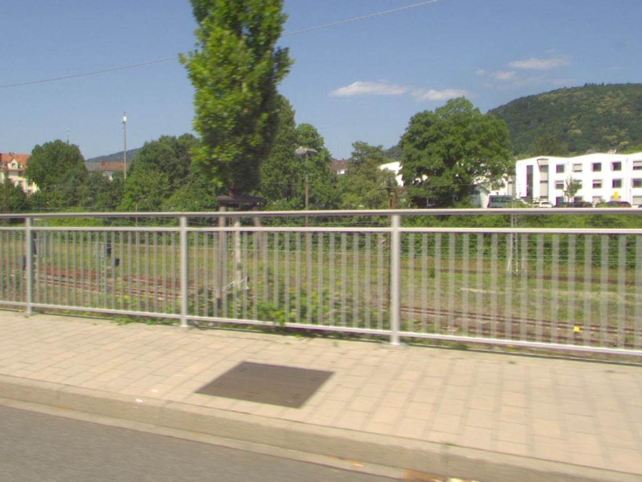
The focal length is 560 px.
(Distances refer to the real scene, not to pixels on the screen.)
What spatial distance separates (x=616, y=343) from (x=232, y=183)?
35.4 meters

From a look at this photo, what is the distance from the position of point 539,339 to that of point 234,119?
34641mm

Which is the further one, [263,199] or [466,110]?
[466,110]

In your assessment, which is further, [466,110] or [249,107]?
[466,110]

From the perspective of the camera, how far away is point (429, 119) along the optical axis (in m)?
80.9

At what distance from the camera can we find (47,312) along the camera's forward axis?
24.2 ft

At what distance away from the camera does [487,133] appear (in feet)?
256

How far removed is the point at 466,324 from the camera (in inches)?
1616

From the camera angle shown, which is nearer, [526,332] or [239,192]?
[239,192]

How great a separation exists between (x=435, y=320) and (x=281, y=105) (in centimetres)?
3603

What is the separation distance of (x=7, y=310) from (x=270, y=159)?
4.21 meters

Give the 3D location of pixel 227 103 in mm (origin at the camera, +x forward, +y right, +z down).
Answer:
(6952, -1183, -1668)

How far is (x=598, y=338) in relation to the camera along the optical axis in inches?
1479

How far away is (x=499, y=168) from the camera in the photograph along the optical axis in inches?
3082

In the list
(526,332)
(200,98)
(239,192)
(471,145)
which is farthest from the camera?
(471,145)

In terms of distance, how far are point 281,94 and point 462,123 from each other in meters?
76.1

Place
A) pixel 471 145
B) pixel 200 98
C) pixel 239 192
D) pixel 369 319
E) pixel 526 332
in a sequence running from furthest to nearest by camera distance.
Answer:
pixel 471 145, pixel 369 319, pixel 526 332, pixel 239 192, pixel 200 98

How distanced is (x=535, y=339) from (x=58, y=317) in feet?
115

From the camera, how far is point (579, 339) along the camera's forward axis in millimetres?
37565

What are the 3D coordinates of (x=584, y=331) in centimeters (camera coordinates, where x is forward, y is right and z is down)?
(3987, 1728, 569)

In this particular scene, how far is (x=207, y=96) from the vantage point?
701 centimetres

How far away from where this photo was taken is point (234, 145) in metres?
7.20

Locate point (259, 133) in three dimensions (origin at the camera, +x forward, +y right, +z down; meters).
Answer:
(7.31, -0.82, -1.36)
